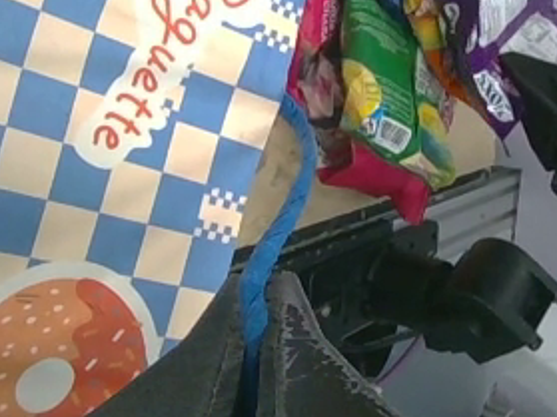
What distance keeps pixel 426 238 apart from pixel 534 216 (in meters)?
0.23

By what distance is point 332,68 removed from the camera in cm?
51.4

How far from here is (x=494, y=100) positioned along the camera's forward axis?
1.737 ft

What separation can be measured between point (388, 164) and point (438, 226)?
238mm

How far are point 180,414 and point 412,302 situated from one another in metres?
0.57

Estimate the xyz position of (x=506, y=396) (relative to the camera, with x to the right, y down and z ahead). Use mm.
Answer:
(277, 227, 948)

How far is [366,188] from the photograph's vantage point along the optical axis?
1.956 feet

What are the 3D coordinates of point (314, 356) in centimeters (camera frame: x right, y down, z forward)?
(0.5, 1.9, 10.1)

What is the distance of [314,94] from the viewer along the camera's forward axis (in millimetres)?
517

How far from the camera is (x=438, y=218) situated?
2.536 ft

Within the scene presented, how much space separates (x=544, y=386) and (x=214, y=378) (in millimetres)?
553

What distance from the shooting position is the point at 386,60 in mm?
497

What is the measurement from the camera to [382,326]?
0.71 metres

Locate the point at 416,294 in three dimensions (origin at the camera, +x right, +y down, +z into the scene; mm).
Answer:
(113, 70, 639)

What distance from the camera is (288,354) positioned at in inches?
4.00

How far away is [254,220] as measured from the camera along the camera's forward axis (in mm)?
558
